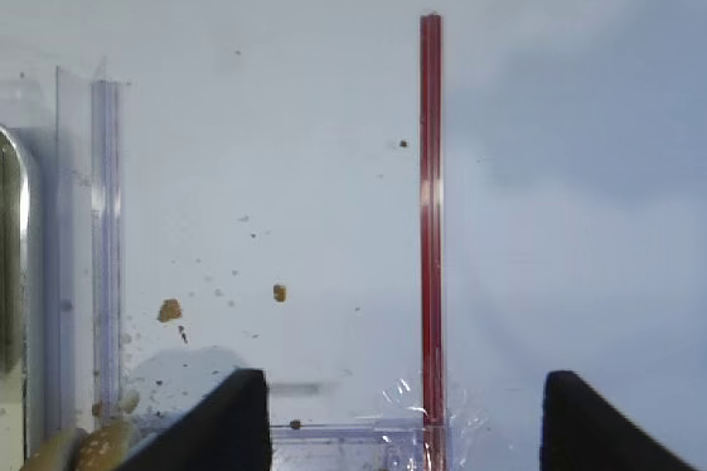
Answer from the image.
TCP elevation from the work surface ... 0.19 metres
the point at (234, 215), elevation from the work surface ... 0.00 metres
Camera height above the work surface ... 0.31 metres
